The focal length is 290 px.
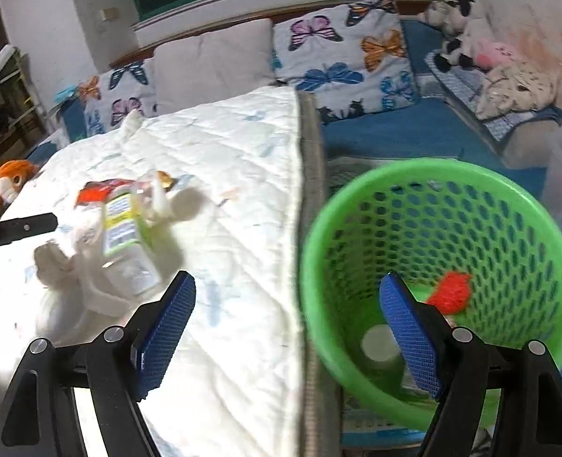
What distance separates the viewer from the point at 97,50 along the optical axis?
126.2 centimetres

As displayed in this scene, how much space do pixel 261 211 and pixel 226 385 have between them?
17.7cm

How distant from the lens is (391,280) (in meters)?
0.11

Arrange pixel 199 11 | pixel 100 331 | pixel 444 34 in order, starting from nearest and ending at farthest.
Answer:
pixel 100 331, pixel 444 34, pixel 199 11

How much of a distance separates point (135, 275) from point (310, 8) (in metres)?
1.27

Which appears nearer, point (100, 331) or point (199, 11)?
point (100, 331)

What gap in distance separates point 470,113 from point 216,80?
3.319 feet

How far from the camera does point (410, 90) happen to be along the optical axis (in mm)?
1022

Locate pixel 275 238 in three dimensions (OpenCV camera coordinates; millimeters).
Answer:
(-5, 9, 272)

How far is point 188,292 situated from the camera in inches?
4.22

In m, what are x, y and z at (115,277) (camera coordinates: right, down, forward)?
(-0.147, 0.047, 0.227)

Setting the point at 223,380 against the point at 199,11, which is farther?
the point at 199,11

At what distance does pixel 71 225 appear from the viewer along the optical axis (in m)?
0.37

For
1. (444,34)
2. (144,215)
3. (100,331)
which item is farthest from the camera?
(444,34)

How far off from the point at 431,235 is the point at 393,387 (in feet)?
0.67

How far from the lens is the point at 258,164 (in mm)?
372

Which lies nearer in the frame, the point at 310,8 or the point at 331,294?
the point at 331,294

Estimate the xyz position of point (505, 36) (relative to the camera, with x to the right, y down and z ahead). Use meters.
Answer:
(0.847, -0.690, 0.648)

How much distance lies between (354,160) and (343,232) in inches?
24.84

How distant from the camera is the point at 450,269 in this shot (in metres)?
0.36

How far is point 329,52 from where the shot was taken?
37.61 inches

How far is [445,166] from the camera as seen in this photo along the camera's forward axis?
27.6 centimetres

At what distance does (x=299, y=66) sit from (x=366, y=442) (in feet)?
3.83
